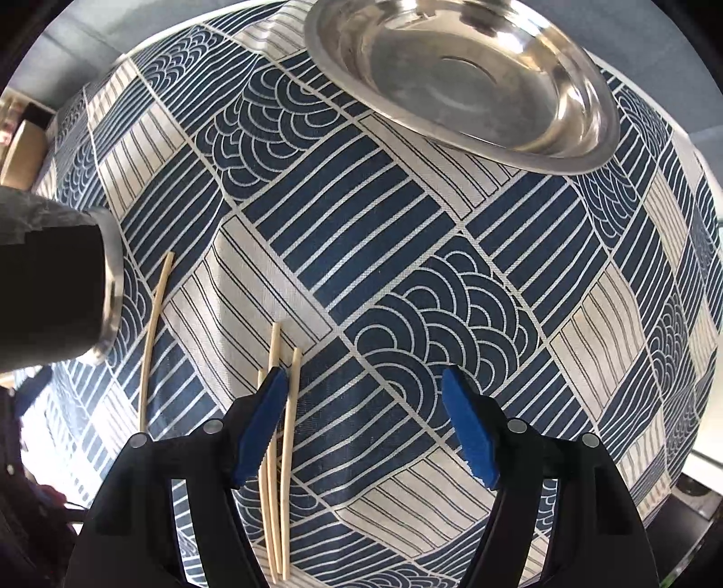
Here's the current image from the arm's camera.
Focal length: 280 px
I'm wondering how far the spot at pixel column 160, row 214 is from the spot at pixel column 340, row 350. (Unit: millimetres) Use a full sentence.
Between the spot at pixel column 340, row 350 and the spot at pixel column 160, row 214, the distance is 130 millimeters.
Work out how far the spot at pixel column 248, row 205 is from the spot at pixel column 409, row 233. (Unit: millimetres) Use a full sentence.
A straight line from the spot at pixel column 248, row 205 to the spot at pixel column 409, row 233 would be 79 millimeters long.
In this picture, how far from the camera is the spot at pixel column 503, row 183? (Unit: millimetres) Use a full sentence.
Looking through the camera, the spot at pixel column 503, row 183 is about 119 millimeters away.
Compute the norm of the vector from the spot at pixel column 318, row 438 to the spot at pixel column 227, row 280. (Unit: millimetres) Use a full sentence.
The 3D distance between the spot at pixel column 318, row 438 and the spot at pixel column 227, row 280 comes to 88 millimeters.
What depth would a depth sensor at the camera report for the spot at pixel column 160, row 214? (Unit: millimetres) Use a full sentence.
As far as I can tell, the spot at pixel column 160, row 214 is 126 millimeters from the camera.
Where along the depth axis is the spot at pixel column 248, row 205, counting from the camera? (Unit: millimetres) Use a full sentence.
In camera coordinates, the spot at pixel column 248, row 205 has a depth of 123 millimeters.
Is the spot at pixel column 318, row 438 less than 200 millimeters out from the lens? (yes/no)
Yes.
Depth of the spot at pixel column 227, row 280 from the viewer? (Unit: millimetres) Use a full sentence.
In this image, the depth of the spot at pixel column 227, row 280 is roughly 124 millimeters.
